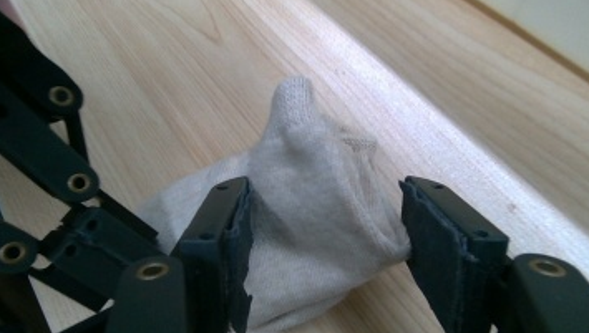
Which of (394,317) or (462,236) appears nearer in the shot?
(462,236)

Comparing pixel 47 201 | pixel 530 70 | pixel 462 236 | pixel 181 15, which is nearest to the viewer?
pixel 462 236

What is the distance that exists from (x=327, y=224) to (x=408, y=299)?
5.4cm

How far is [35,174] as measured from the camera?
0.087 metres

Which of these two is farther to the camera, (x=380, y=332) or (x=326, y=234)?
(x=380, y=332)

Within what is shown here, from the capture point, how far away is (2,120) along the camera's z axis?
0.082 meters

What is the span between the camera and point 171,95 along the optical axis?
6.46 inches

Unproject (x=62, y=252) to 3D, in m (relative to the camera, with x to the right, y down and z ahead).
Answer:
(-0.058, 0.022, 0.089)

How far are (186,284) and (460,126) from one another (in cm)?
11.4

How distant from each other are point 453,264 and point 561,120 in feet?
0.309

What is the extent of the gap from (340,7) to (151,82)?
9.3 cm

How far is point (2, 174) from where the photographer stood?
16.7cm

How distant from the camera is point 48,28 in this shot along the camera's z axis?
7.68 inches

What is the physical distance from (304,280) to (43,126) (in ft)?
0.241

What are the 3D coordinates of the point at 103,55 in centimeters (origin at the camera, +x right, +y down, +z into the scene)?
(-9.5, -5.5, 18.1)

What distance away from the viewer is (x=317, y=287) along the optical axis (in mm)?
88

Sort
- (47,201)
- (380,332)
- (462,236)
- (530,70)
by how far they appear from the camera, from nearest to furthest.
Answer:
(462,236) → (380,332) → (530,70) → (47,201)

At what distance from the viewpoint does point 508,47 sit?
0.141 m

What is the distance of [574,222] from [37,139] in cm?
15.8

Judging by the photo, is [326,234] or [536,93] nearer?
[326,234]

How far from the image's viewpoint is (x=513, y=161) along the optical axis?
12.6 cm

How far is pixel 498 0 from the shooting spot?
138 mm

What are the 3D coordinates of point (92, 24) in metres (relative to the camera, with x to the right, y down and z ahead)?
(-0.106, -0.075, 0.190)
